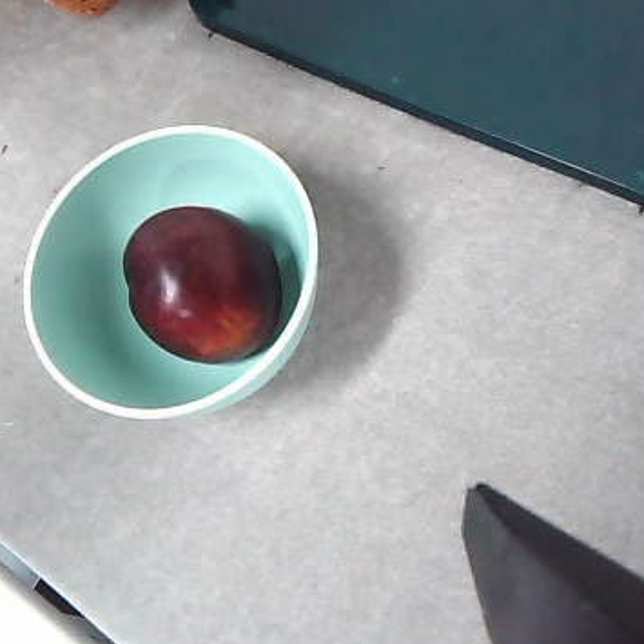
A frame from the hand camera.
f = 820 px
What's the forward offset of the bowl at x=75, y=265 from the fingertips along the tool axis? 22.6 centimetres
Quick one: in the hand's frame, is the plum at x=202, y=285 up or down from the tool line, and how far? down by 2.6 centimetres
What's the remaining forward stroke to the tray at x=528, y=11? 27.2 centimetres
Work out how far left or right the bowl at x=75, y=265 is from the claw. left by 6.0 centimetres
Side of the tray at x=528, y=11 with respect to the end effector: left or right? right
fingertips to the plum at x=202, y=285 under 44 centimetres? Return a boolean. true
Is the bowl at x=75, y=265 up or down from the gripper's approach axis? down
